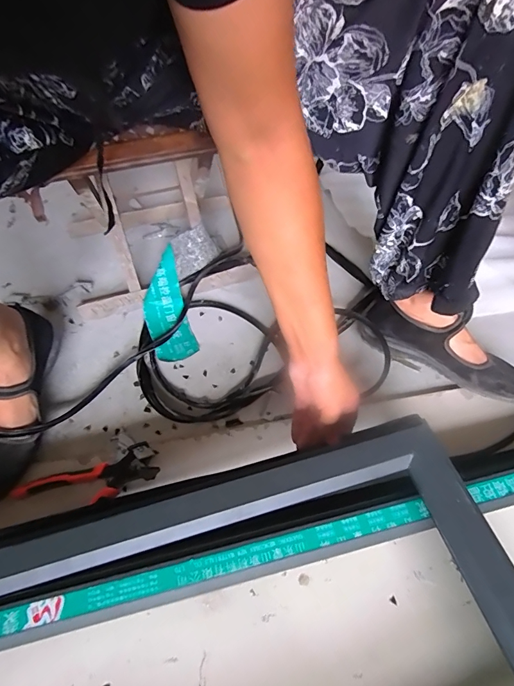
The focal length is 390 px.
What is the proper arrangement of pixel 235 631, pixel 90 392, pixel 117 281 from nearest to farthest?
pixel 235 631 → pixel 90 392 → pixel 117 281

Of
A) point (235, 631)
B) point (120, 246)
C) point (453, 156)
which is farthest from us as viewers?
point (120, 246)

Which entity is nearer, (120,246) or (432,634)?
(432,634)

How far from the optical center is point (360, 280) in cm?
70.9

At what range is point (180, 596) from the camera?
384 millimetres

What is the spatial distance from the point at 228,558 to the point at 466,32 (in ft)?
1.637

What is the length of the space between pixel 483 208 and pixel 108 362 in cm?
53.2

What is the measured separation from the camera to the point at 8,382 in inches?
18.40

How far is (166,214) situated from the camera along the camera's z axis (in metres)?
0.776

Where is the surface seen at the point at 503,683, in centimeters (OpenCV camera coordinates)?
(24.6, 34.0, 38.4)

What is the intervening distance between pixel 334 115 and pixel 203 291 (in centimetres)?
37.2

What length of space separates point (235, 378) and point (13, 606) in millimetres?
358

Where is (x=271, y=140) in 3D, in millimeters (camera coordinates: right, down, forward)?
(12, -161, 311)

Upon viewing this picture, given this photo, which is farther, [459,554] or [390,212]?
[390,212]

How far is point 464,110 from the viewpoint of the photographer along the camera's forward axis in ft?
1.108

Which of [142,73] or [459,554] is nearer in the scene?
[459,554]

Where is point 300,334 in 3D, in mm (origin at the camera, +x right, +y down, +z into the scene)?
(46, -10, 411)

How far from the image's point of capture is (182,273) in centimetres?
65.0

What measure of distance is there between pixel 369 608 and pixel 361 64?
0.537 metres

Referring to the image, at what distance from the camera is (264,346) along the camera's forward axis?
625 mm

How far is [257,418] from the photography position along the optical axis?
561 mm

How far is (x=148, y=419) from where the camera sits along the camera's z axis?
554mm

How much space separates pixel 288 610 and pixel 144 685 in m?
0.159
